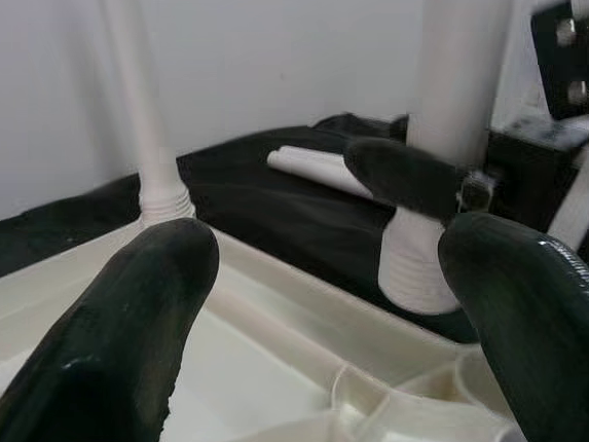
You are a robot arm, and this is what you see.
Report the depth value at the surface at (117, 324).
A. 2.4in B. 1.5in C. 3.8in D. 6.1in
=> A
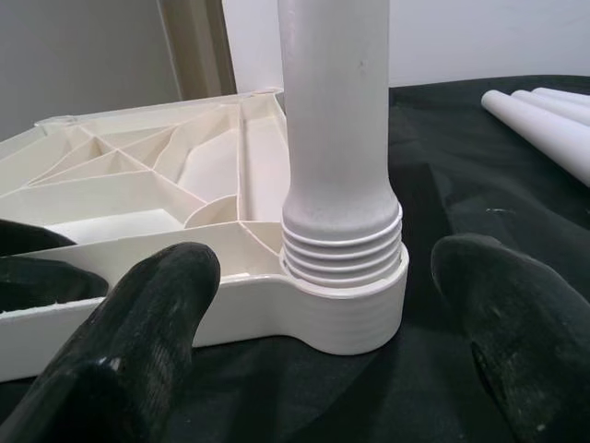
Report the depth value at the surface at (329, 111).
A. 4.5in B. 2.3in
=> A
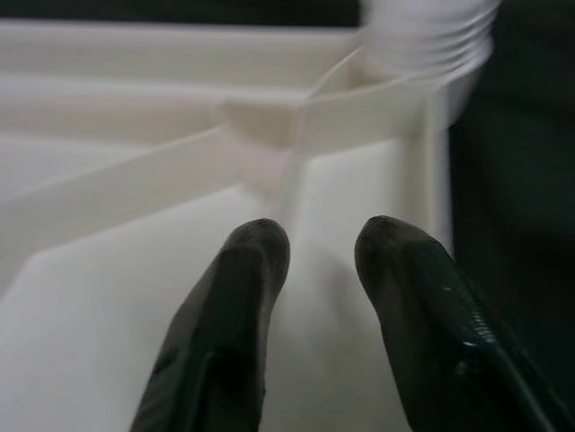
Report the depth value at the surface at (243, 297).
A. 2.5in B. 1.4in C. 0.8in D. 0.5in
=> A
